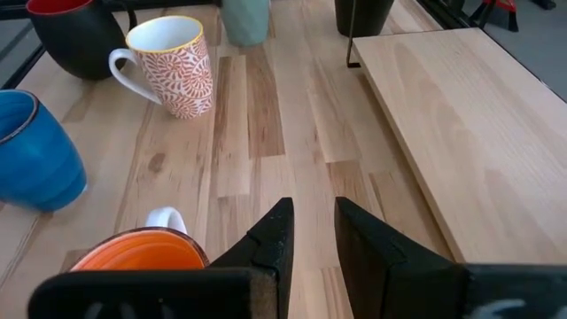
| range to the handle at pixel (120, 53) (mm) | 318 |
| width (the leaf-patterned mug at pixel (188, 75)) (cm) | 10.9 |
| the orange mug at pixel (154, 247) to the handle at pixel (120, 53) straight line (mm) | 247 |
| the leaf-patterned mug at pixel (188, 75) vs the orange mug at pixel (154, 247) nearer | orange mug |
